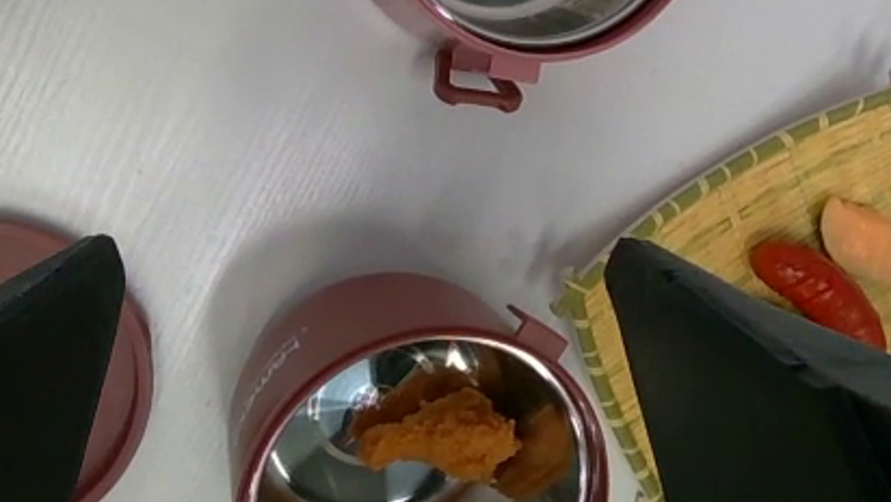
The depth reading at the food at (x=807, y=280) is 413 mm.
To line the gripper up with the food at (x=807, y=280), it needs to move 211 mm right.
